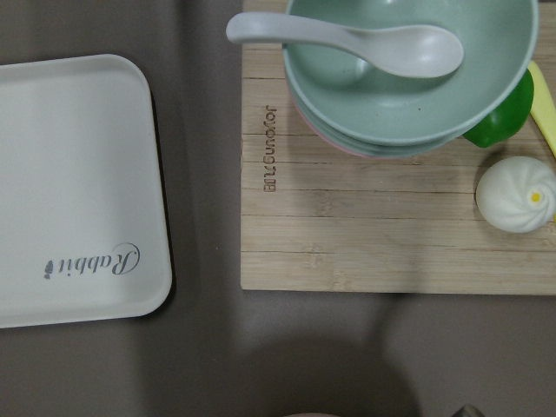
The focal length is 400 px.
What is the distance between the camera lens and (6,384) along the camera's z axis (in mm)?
365

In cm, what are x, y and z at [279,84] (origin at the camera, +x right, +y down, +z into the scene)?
(0.0, -10.0, 32.8)

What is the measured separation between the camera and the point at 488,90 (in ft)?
0.740

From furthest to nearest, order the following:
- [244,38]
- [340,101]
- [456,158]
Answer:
[456,158], [340,101], [244,38]

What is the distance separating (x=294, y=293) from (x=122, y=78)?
9.40 inches

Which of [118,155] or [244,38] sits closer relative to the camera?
[244,38]

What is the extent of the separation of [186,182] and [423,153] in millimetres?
202

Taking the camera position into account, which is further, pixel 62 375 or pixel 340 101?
pixel 62 375

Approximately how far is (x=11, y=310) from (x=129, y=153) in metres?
0.179

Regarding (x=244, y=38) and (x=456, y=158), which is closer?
(x=244, y=38)

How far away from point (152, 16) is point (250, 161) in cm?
15.0

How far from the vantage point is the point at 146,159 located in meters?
0.350

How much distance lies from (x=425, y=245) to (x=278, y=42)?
0.678 ft

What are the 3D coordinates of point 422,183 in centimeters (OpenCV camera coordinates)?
(11.9, -1.9, 33.3)

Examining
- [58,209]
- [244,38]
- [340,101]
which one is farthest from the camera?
[58,209]

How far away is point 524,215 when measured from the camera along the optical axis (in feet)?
0.993

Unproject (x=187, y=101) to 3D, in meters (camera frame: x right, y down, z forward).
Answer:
(-0.079, -0.091, 0.346)

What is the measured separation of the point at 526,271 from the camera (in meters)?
0.337

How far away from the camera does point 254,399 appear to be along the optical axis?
363 mm

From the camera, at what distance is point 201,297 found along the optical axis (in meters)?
0.358

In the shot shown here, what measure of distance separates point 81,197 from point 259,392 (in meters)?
0.235

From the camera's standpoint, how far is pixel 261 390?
0.362 m

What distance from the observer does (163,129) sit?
13.72 inches
